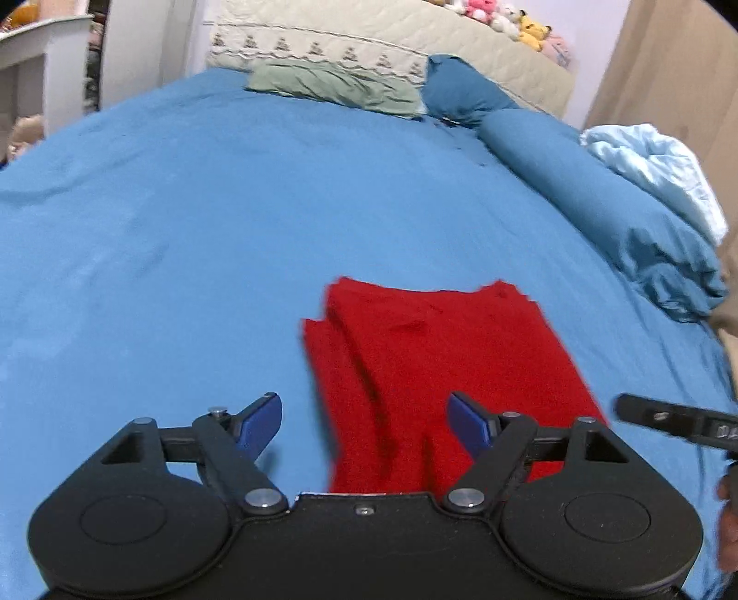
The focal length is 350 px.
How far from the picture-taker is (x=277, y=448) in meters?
0.175

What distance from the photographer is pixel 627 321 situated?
1.384 feet

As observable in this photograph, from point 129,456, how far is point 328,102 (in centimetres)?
121.0

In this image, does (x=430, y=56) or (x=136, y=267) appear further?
(x=430, y=56)

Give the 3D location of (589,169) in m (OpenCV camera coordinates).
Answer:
(0.523, -0.353, 0.618)

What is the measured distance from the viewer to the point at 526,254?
1.537 ft

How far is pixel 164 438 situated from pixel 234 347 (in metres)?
0.137

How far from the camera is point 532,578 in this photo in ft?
0.125

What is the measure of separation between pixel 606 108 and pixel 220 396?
1624mm

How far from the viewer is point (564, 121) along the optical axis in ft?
4.455

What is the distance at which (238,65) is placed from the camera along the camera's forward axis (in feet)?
3.705

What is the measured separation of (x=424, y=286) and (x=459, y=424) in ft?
0.687

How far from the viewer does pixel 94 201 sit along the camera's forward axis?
0.295 metres

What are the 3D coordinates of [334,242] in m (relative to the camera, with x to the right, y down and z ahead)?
(-0.031, -0.080, 0.342)

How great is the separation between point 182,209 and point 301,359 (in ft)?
0.767

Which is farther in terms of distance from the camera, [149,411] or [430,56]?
[430,56]

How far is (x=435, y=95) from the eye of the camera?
120.0cm

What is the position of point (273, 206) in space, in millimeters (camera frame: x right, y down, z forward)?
(-105, -131, 367)

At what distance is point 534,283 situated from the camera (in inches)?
15.97

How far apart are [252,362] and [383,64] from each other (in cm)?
152.4

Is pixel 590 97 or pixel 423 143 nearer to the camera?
pixel 423 143

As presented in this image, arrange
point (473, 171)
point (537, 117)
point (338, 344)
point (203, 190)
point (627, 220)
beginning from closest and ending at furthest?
point (338, 344) < point (203, 190) < point (627, 220) < point (473, 171) < point (537, 117)

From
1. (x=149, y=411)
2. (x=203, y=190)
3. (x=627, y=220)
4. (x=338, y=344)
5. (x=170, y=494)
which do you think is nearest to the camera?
(x=170, y=494)
